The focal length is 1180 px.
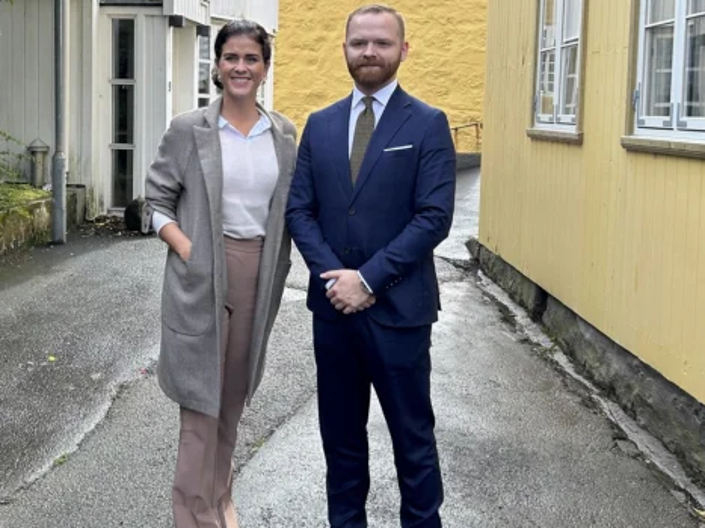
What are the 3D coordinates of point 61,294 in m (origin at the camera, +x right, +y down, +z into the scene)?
(-2.25, 0.24, 9.04)

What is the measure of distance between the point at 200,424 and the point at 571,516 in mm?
1643

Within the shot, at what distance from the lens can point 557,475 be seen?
5298 millimetres

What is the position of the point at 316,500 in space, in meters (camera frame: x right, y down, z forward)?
(-0.15, 0.98, 4.88)

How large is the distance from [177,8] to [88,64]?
1167mm

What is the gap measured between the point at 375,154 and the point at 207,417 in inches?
42.3

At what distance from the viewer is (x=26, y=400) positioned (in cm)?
619

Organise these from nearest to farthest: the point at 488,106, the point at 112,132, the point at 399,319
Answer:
1. the point at 399,319
2. the point at 488,106
3. the point at 112,132

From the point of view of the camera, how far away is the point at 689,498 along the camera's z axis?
16.4 ft

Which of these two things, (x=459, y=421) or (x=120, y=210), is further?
(x=120, y=210)

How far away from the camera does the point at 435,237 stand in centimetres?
381

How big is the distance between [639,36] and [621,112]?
0.44m

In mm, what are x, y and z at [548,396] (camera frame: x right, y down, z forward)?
(1111, 748, 6723)

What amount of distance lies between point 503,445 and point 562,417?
0.66m

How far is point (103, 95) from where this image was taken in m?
13.3

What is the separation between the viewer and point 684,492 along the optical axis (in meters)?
5.07

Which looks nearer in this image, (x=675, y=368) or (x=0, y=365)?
(x=675, y=368)

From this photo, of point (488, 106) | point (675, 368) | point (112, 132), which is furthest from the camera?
point (112, 132)

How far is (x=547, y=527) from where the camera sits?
15.2 ft

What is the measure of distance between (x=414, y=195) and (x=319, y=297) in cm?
47

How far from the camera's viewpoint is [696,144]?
17.0 feet

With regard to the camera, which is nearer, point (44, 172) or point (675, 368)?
point (675, 368)

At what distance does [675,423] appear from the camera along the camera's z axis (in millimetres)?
5562
